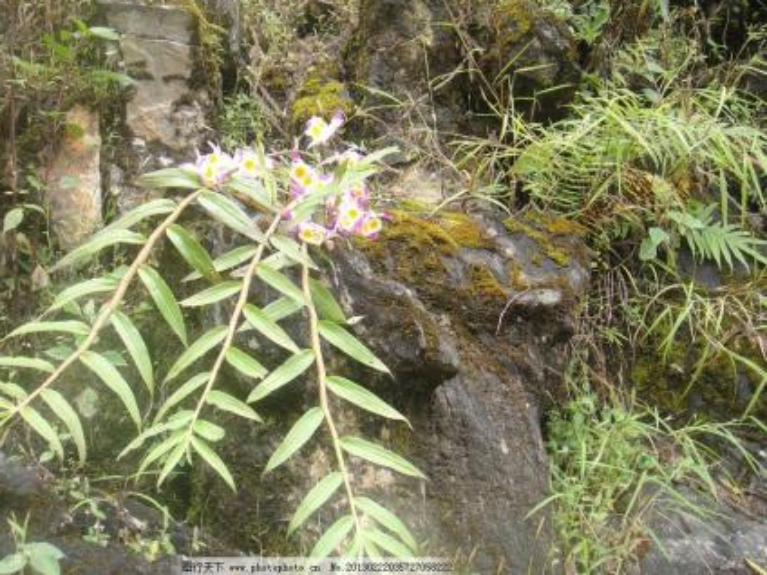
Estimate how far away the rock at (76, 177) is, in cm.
237.5
